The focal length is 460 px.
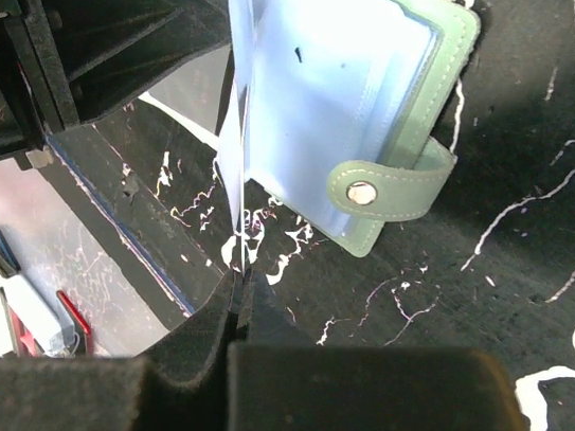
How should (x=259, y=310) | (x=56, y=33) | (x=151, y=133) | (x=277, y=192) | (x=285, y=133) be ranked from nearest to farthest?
1. (x=259, y=310)
2. (x=56, y=33)
3. (x=285, y=133)
4. (x=277, y=192)
5. (x=151, y=133)

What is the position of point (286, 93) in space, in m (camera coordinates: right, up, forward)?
(-0.001, 0.048, 0.181)

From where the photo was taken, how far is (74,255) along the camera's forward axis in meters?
0.475

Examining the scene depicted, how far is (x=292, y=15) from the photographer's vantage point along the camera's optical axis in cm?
16.6

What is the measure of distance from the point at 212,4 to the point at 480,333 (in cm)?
15.8

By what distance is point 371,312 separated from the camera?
21.6 centimetres

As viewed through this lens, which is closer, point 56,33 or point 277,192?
point 56,33

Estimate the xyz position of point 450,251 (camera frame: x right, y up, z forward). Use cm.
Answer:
(6.1, -1.4, 17.5)

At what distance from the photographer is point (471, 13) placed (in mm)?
137

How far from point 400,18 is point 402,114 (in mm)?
30

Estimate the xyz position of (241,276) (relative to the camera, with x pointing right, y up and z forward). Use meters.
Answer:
(-0.013, -0.018, 0.132)

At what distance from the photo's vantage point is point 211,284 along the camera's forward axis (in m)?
0.307

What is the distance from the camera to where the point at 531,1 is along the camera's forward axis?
0.419 ft

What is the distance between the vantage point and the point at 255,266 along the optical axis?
0.860ft

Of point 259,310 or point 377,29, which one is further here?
point 377,29

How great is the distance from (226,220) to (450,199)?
0.135 metres

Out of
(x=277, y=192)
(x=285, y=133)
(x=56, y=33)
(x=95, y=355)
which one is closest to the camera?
(x=56, y=33)

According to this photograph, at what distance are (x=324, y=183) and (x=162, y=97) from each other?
0.116 metres

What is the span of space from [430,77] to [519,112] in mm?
28

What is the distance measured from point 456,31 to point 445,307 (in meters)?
0.105

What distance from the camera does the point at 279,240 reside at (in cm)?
24.0

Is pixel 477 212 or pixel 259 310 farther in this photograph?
pixel 477 212

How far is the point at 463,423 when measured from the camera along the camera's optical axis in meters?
0.030
